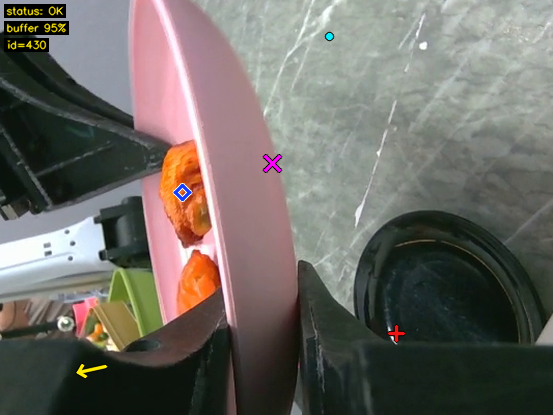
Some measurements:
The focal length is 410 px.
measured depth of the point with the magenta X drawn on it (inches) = 4.1
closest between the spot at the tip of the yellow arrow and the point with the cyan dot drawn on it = spot at the tip of the yellow arrow
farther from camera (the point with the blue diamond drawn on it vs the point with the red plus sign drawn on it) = point with the red plus sign drawn on it
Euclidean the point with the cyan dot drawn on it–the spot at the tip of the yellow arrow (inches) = 15.2
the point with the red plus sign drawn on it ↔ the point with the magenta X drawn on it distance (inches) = 9.7
